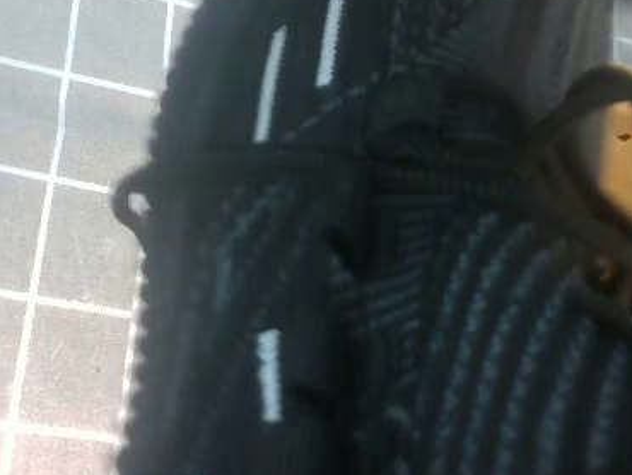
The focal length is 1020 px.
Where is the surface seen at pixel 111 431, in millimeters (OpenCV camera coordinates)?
(-77, 73, 384)

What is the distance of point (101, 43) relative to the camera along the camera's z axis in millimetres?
428

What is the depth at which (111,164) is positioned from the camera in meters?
0.414

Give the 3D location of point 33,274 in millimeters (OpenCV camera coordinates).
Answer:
(-107, 14, 389)

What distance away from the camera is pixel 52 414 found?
0.376 m

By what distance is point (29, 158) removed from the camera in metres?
0.400

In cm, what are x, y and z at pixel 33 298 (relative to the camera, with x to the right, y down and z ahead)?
(-10.6, 2.3, 38.6)

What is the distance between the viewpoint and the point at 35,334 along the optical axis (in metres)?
0.382

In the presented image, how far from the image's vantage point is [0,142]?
0.398 metres

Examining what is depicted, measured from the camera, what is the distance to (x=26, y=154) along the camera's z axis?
400 millimetres

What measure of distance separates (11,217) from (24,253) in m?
0.015

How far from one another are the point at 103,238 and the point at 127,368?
5.2cm

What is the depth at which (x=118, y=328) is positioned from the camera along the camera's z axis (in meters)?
0.396

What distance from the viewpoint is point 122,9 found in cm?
43.7
